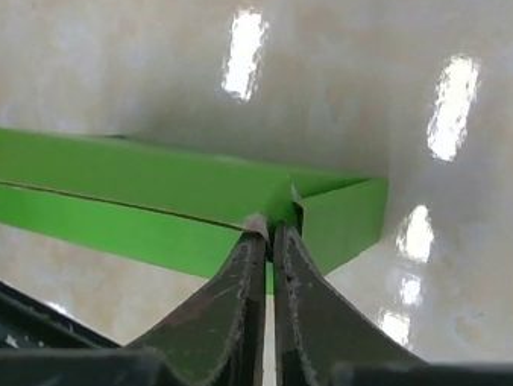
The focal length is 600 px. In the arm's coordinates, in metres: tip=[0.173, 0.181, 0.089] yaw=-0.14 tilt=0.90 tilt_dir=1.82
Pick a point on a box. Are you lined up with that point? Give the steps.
Box: pixel (120, 187)
Where the gripper would land, going straight down: (315, 222)
Gap right in the image ≈ -0.043 m
Gap up in the image ≈ 0.011 m
Image right, in the arm's axes = (cos(yaw), sin(yaw)) = (cos(-0.14), sin(-0.14)) = (0.990, -0.140)
Image up, in the arm's axes = (-sin(yaw), cos(yaw)) = (0.140, 0.990)
Move = gap right × image right + gap up × image up = -0.043 × (0.990, -0.140) + 0.011 × (0.140, 0.990) = (-0.041, 0.017) m
Target = tip + move = (0.173, 0.181) + (-0.041, 0.017) = (0.132, 0.198) m
Distance to move = √((-0.041)² + 0.017²) = 0.044 m
Lined up (within 0.02 m)? 0.044 ≥ 0.02, so no
